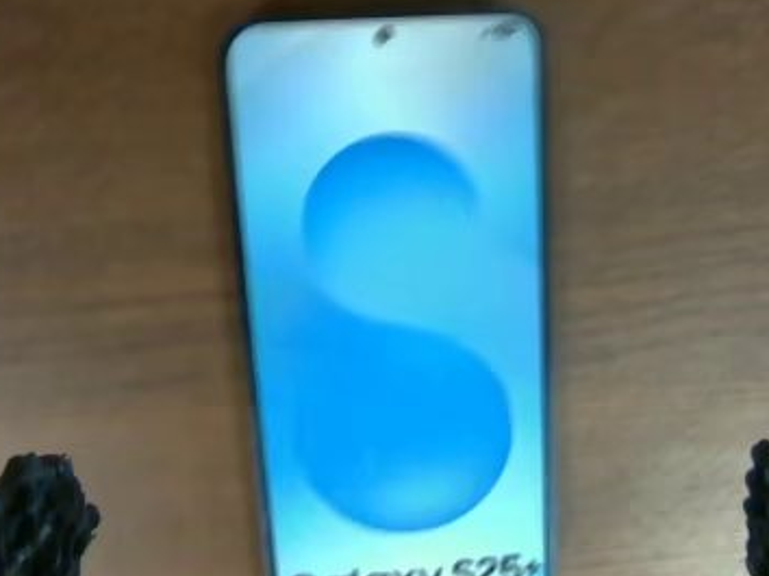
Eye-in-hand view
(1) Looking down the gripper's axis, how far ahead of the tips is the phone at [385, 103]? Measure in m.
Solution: ~0.091 metres
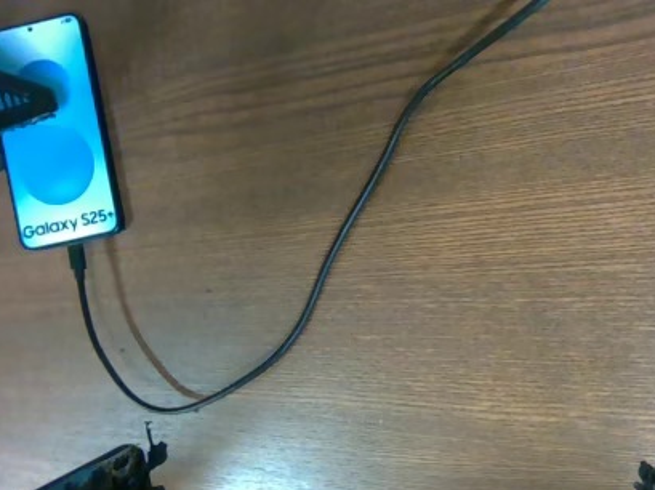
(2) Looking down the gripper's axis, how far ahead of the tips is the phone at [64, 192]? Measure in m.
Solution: ~0.297 metres
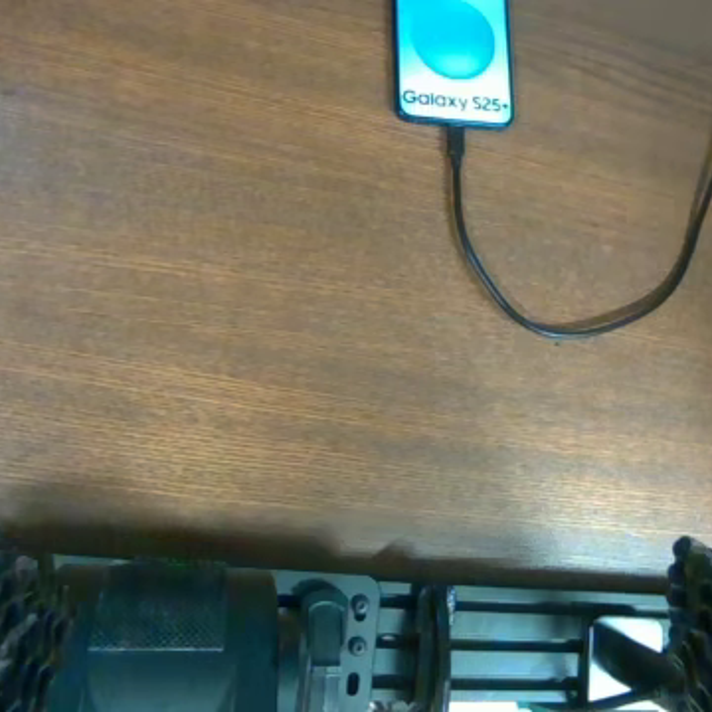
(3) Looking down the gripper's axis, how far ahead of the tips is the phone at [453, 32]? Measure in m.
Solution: ~0.375 metres
